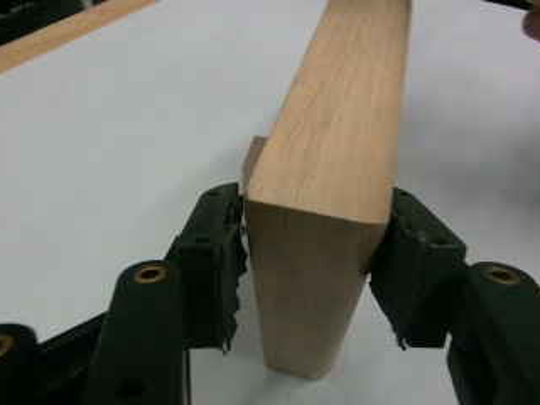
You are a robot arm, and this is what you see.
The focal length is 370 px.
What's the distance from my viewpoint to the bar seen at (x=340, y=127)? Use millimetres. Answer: 82 mm
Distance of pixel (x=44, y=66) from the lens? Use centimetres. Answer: 33.6 cm
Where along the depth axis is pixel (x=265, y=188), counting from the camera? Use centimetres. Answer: 7.0 cm
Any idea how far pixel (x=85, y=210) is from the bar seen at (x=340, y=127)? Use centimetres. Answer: 19.8 cm
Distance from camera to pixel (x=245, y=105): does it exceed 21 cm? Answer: yes
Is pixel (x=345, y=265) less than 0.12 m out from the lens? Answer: yes
